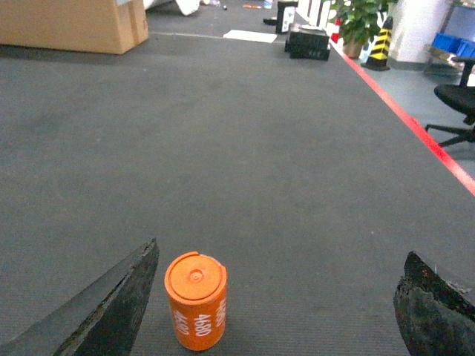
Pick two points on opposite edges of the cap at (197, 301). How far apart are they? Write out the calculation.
Real size ≈ 4.4 cm
Endpoints: (168, 301), (226, 301)
Size in pixels = 226 - 168 = 58 px
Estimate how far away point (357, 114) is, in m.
0.699
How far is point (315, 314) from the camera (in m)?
0.288
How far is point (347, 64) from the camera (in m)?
1.026
